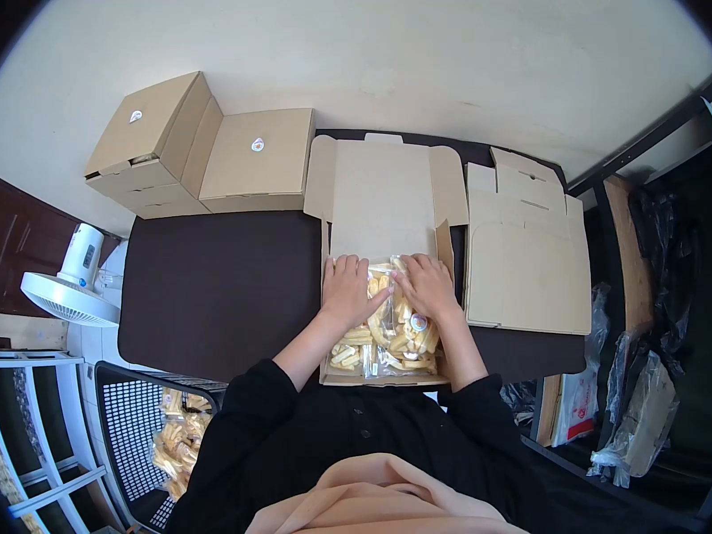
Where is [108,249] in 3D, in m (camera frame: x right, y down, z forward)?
(-1.719, -0.154, 1.319)

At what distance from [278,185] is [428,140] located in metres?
0.35

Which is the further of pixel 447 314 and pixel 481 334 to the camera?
pixel 481 334

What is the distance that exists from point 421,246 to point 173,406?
861mm

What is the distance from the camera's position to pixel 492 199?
514mm

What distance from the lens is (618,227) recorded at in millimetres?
467

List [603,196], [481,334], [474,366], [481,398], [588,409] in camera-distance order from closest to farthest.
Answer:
[481,398]
[474,366]
[481,334]
[603,196]
[588,409]

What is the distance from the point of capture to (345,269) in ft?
1.40

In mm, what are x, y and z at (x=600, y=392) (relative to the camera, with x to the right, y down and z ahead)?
(1018, 507, 700)

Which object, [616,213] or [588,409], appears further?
[588,409]

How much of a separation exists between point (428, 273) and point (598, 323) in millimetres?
901

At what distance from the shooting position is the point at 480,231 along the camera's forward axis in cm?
49.4

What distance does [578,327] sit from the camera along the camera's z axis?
454 mm

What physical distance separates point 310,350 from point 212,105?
50.7 cm

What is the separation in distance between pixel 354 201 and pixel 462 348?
348 mm

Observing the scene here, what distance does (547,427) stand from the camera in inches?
27.78

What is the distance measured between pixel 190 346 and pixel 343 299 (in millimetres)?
324

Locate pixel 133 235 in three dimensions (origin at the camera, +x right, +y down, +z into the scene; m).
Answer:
(-0.548, -0.085, 0.508)

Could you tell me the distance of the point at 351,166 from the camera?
0.56 metres

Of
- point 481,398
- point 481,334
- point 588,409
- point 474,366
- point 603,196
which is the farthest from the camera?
point 588,409

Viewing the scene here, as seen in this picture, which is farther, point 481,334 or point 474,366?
point 481,334

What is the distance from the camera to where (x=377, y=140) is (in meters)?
0.57

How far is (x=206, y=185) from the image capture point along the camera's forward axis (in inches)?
18.10
